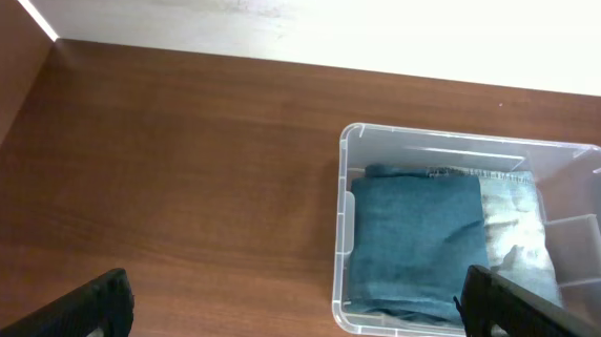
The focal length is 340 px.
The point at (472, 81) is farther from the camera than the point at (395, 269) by twenty-four centimetres.
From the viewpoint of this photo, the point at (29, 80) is sixty-seven centimetres away.
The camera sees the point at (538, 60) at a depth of sixty-two centimetres.
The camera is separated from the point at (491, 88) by sixty-nine centimetres.
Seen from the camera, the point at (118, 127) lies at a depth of sixty-four centimetres.
